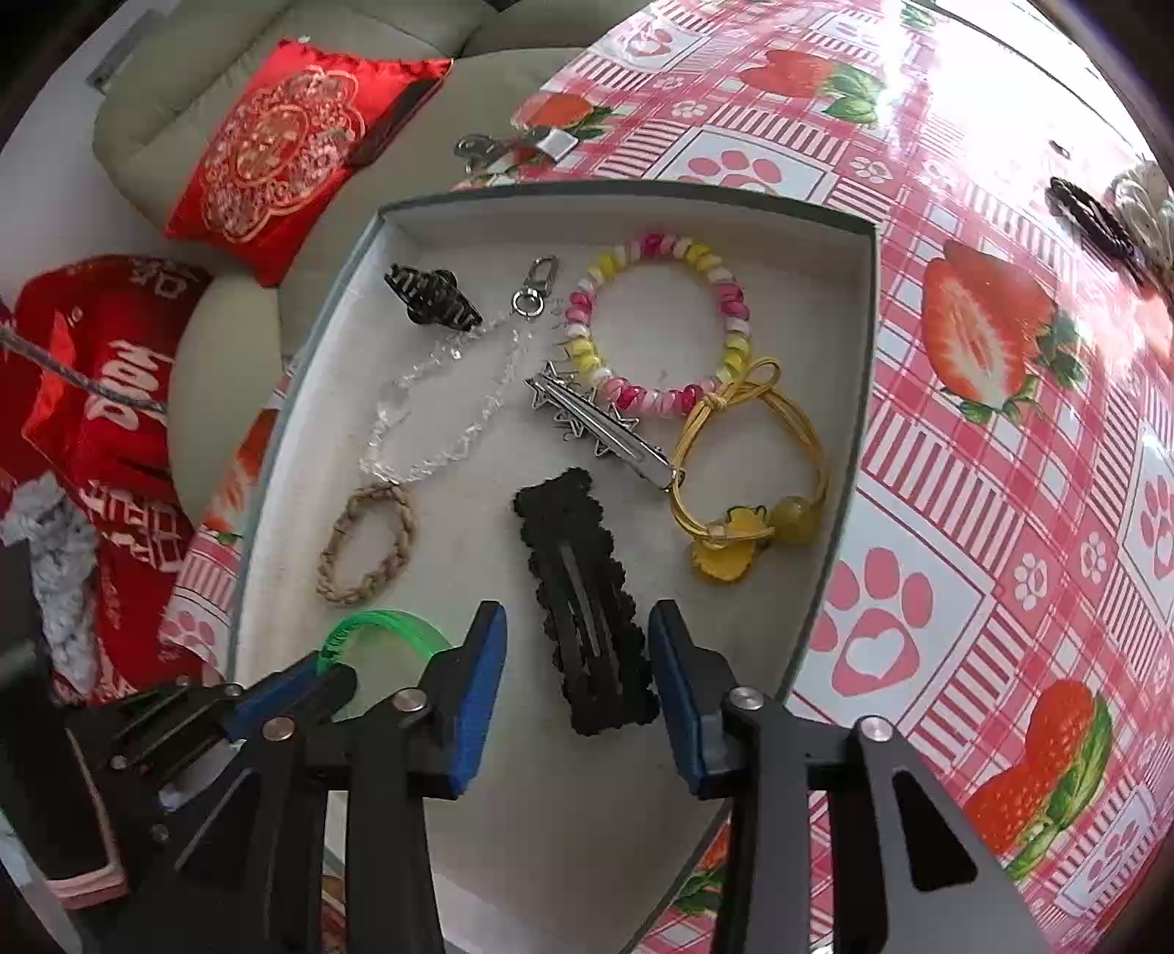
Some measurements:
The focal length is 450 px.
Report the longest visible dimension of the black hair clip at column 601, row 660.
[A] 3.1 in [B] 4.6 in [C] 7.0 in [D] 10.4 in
[A] 3.1 in

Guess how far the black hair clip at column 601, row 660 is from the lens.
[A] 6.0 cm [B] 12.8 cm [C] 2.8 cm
[B] 12.8 cm

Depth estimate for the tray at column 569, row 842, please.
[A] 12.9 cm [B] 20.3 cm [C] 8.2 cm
[A] 12.9 cm

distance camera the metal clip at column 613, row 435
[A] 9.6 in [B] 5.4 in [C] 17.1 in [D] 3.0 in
[B] 5.4 in

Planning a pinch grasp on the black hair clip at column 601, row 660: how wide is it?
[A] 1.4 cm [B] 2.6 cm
[B] 2.6 cm

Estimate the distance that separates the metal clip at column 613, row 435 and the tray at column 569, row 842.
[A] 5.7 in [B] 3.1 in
[A] 5.7 in

